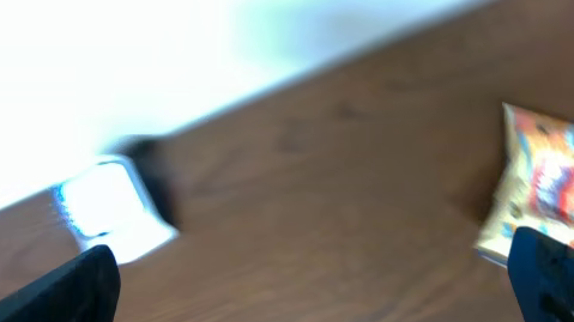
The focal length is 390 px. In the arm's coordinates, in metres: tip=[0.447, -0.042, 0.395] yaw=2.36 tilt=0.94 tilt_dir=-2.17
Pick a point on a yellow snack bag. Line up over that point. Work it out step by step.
Yellow snack bag: at (567, 163)
Where the gripper would land: (388, 320)
Error right in the image ≈ 0.210 m
Error up in the image ≈ 0.152 m
Image right, in the arm's axes = (cos(yaw), sin(yaw)) = (cos(2.36), sin(2.36)) = (-0.710, 0.704)
Image up, in the arm's axes = (-sin(yaw), cos(yaw)) = (-0.704, -0.710)
Move = error right * image right + error up * image up = 0.210 * (-0.710, 0.704) + 0.152 * (-0.704, -0.710) = (-0.256, 0.040) m
New position = tip + move = (0.447, -0.042) + (-0.256, 0.040) = (0.191, -0.002) m
Distance to move = sqrt((-0.256)^2 + 0.040^2) = 0.259 m
Already lined up (within 0.02 m)? 0.259 >= 0.02, so no
